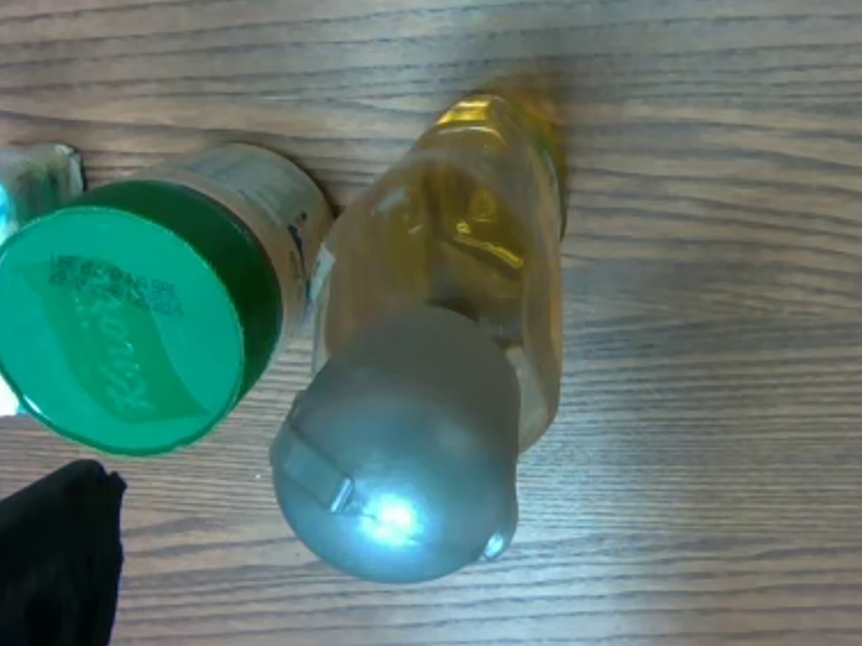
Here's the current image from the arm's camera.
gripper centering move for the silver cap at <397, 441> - left by 0.013 m, up by 0.012 m
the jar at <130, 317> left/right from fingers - left by 0.091 m
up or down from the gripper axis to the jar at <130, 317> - down
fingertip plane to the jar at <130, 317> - 0.079 m
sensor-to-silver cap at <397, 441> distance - 0.088 m
